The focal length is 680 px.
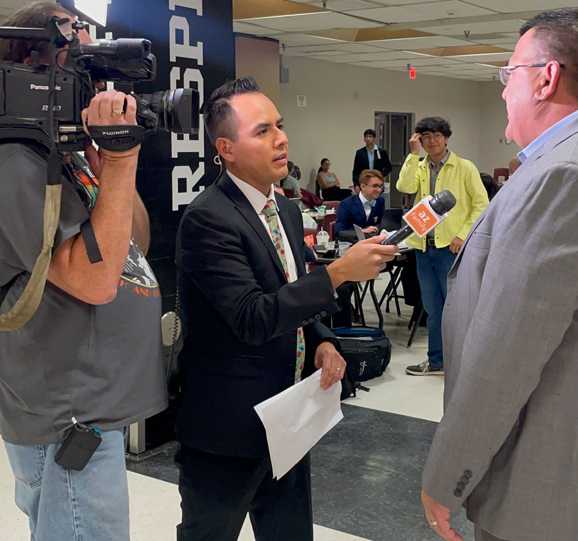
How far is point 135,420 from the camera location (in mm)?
1307

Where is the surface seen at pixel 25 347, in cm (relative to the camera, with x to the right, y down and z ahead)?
(-48, 14, 125)

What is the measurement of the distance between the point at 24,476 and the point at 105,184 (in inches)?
23.8

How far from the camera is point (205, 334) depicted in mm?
1564

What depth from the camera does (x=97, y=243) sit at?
117cm

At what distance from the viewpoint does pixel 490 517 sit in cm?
112

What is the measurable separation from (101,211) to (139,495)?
6.10ft

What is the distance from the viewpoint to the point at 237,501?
5.20 feet

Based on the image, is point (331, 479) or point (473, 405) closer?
point (473, 405)

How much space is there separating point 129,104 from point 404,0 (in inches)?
274

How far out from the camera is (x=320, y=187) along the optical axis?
1237cm

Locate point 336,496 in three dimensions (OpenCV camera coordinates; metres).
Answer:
(0.19, 0.91, 2.76)

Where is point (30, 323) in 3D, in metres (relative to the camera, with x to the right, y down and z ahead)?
(-0.47, 0.10, 1.24)

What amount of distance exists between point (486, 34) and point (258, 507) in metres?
9.68

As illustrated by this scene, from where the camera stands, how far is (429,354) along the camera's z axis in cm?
453

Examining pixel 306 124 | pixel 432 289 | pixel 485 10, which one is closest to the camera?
pixel 432 289

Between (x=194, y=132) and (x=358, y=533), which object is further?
(x=358, y=533)

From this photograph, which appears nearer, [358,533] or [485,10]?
[358,533]

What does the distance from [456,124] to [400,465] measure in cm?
1617

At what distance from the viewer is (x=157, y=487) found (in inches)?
110

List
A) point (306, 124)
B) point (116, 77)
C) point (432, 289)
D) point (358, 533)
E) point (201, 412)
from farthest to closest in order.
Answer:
1. point (306, 124)
2. point (432, 289)
3. point (358, 533)
4. point (201, 412)
5. point (116, 77)

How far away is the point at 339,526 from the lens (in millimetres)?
2520

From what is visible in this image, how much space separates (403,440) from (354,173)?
9.33 metres
